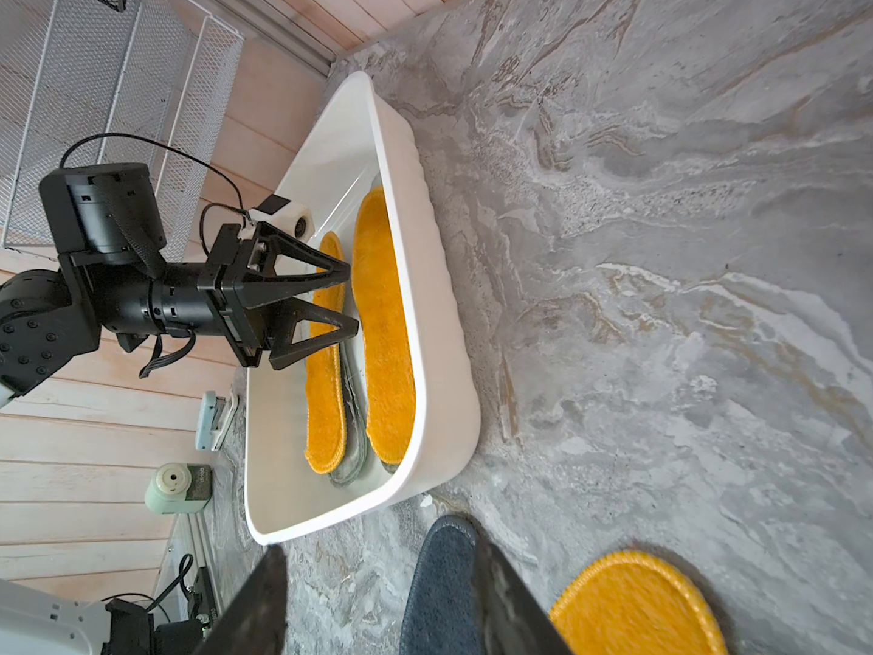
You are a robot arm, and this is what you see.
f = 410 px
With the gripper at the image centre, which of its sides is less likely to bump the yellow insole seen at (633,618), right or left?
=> left
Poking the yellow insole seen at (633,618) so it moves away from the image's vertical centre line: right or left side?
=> left
